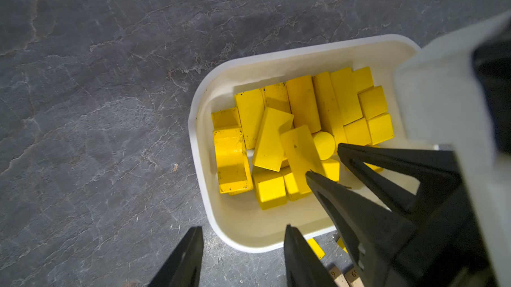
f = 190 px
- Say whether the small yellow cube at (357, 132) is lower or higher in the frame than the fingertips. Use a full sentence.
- In the frame, the small yellow cube at (357, 132) appears higher than the fingertips.
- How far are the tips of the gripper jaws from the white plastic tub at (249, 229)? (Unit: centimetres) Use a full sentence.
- Measured from the fingertips, the white plastic tub is 10 cm away.
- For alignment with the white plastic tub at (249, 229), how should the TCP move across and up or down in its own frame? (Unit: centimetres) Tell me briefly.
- Shift 1 cm to the right and 8 cm down.
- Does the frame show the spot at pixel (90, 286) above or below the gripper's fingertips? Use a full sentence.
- In the frame, the spot at pixel (90, 286) is below the gripper's fingertips.
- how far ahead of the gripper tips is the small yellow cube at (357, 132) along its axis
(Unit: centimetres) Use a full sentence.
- Measured along the approach axis, the fingertips are short of the small yellow cube at (357, 132) by 13 cm.
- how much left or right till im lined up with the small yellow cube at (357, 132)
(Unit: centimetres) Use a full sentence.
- The left/right displacement of the small yellow cube at (357, 132) relative to the tool tip is 13 cm to the right.
